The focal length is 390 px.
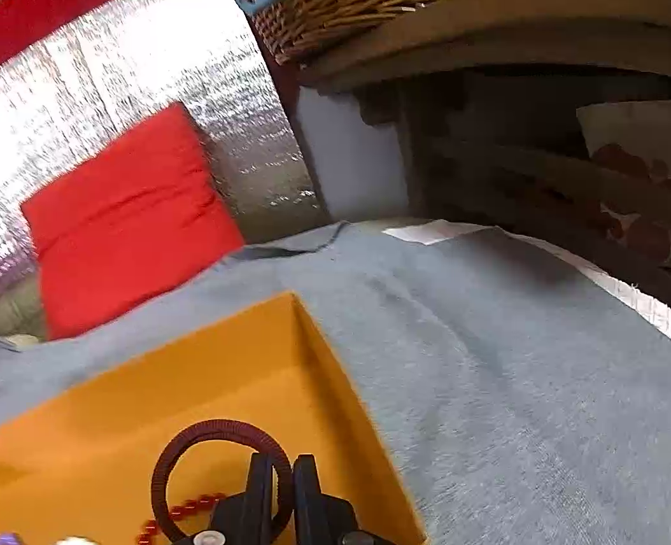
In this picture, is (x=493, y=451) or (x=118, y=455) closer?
(x=493, y=451)

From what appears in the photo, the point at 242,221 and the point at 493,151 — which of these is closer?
the point at 493,151

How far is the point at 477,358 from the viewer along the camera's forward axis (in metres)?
0.238

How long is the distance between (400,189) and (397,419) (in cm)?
80.9

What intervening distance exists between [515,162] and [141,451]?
67.9 cm

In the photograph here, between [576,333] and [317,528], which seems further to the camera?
[576,333]

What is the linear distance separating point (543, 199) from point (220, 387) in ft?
2.170

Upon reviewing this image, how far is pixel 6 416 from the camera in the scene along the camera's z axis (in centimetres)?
33.7

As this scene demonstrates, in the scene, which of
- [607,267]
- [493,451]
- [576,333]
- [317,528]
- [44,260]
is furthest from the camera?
[44,260]

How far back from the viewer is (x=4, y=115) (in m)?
0.575

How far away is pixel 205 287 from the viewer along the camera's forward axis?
486 millimetres

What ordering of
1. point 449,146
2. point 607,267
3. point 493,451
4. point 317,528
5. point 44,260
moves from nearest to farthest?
point 317,528
point 493,451
point 607,267
point 44,260
point 449,146

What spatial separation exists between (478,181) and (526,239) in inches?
18.23

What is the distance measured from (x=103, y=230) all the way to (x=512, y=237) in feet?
2.114

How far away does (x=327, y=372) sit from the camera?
0.726 ft

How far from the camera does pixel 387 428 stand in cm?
21.0

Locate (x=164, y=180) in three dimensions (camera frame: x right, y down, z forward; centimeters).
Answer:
(-29.9, -17.9, 65.1)

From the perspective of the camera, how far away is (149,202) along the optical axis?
63.5 cm

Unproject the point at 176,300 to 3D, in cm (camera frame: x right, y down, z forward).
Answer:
(-20.7, 3.1, 48.1)

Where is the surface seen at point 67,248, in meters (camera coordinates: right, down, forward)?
(-0.495, -0.071, 0.615)

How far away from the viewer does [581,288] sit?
287 mm

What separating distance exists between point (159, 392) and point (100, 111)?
2.297ft

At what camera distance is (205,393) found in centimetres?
26.6
